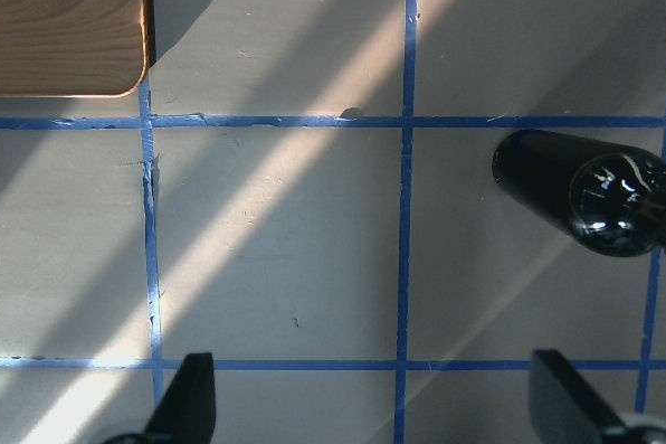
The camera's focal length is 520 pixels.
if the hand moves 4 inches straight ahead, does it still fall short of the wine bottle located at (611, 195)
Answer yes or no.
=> yes
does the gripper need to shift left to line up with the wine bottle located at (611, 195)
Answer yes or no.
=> no
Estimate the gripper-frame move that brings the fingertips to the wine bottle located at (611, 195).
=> 6.2 inches to the right / 1.2 inches up / 5.9 inches forward
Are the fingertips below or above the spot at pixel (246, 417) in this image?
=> above
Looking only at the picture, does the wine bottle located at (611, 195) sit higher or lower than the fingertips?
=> higher
